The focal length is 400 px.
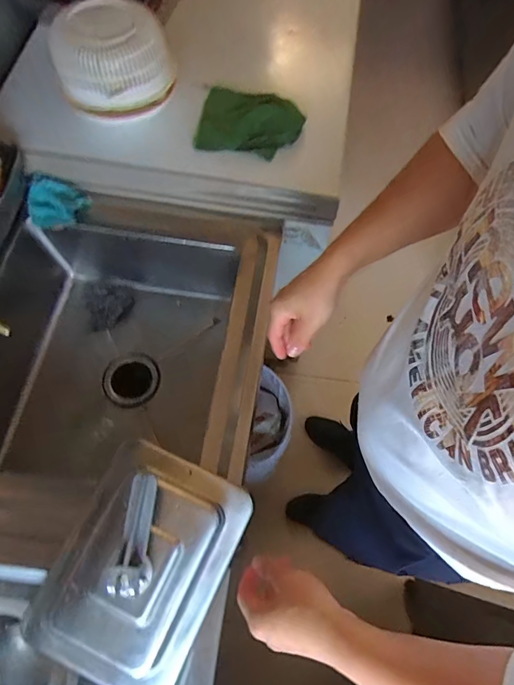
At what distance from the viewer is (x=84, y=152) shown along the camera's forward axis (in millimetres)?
751

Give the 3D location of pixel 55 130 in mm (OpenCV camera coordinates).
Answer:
(-339, -358, 732)

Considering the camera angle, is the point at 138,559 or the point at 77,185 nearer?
the point at 138,559

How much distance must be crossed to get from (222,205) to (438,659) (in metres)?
0.737

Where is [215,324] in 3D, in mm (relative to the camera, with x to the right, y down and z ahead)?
(-94, -39, 940)

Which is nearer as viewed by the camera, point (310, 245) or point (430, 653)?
point (430, 653)

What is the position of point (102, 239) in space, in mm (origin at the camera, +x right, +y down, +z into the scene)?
(-295, -195, 809)

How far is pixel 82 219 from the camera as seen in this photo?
2.618ft

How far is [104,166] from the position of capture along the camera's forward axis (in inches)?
29.52

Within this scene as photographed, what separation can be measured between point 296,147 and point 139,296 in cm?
46.9

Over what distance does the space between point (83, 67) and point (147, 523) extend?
2.299ft

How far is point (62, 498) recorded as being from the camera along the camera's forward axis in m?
0.543

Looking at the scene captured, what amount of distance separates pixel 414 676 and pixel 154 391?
2.244 ft

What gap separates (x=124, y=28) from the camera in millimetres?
705

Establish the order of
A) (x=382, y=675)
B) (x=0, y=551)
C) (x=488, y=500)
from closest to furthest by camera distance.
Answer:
(x=488, y=500)
(x=382, y=675)
(x=0, y=551)

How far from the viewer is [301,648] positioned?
0.335 metres

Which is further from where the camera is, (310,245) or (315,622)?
(310,245)

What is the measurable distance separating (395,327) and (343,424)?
1134 mm

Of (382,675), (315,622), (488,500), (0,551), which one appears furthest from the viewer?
(0,551)

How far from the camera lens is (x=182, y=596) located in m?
0.497

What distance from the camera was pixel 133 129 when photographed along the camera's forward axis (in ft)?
2.468

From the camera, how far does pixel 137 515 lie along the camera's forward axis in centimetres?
48.0

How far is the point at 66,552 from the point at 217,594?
0.205 meters
